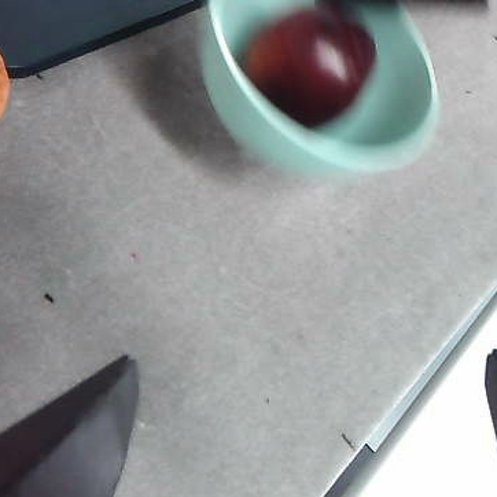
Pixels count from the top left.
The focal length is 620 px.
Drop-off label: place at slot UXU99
Tell me how far the end effector's fingertips are from the bowl located at (323,155). Answer in inches.
=> About 7.2 inches.
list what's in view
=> bowl, dark red fruit, grey surface, dark gripper fingers, orange item at left edge, dark panel
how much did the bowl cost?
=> can't tell from a photo
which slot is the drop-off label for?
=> The label says slot UXU99.
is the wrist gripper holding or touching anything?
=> nothing visible between its fingers
Would you say the plum located at (312,63) is less than 20 inches from the gripper's fingertips? Answer yes or no.
=> yes
